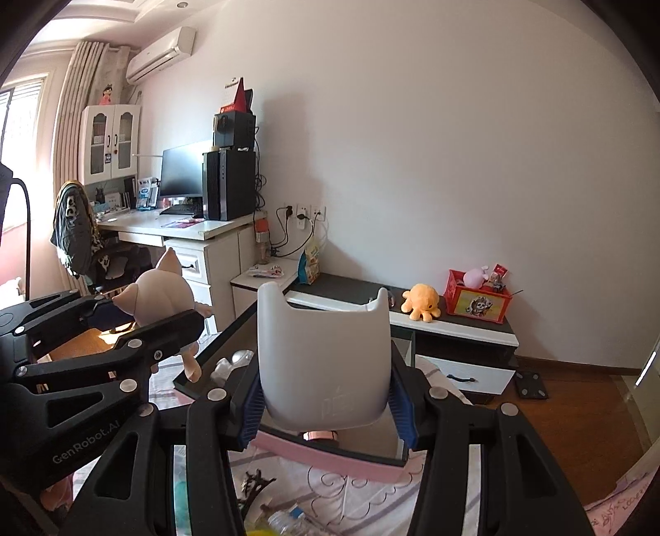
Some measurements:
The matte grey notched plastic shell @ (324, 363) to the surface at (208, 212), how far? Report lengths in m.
Close to 1.319 m.
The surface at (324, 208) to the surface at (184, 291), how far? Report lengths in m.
Close to 1.307 m.
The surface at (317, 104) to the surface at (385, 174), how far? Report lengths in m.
Close to 0.554 m.
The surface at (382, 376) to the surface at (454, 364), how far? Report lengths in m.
Close to 1.153 m.
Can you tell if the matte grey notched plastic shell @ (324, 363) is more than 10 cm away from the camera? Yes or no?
No.
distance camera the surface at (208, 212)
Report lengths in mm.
Close to 1187 mm.
